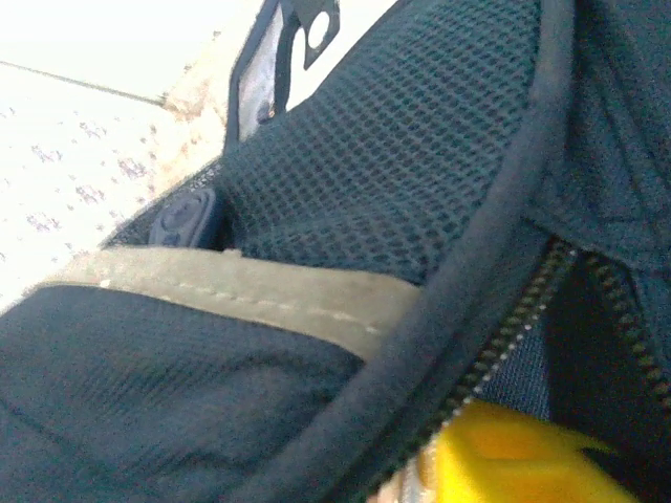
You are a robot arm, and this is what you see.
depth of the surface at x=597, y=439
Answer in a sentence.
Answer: In this image, the depth of the surface at x=597, y=439 is roughly 0.068 m.
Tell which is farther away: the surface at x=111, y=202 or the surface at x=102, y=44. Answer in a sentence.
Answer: Out of the surface at x=111, y=202 and the surface at x=102, y=44, the one further from the camera is the surface at x=111, y=202.
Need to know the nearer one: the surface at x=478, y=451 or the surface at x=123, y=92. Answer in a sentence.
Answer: Of the surface at x=478, y=451 and the surface at x=123, y=92, nearest the camera position is the surface at x=478, y=451.
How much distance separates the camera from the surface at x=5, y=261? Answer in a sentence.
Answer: Relative to the camera, the surface at x=5, y=261 sits at a depth of 0.620 m.
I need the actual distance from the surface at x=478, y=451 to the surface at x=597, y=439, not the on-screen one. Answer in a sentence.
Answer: The estimated distance from the surface at x=597, y=439 to the surface at x=478, y=451 is 0.022 m.
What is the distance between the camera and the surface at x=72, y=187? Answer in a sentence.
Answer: The camera sees the surface at x=72, y=187 at a depth of 0.682 m.
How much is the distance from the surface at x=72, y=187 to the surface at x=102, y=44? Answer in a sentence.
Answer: Measured in 3D, the distance from the surface at x=72, y=187 to the surface at x=102, y=44 is 0.234 m.
